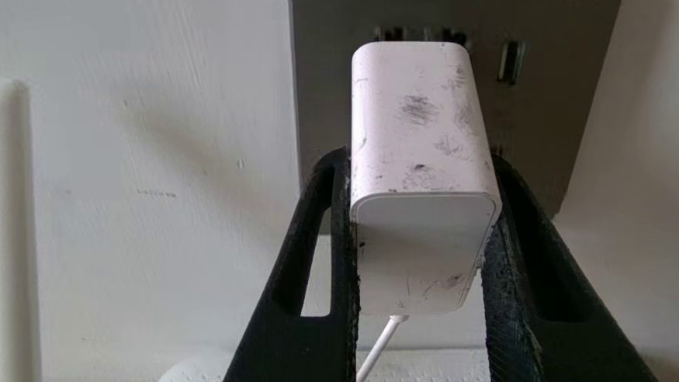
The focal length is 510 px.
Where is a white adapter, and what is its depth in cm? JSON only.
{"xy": [422, 190], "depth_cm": 9.6}
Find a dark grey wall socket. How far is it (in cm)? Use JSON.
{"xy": [526, 8], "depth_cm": 13.3}
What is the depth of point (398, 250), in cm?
10.7
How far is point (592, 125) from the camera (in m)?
0.16
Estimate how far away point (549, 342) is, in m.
0.08
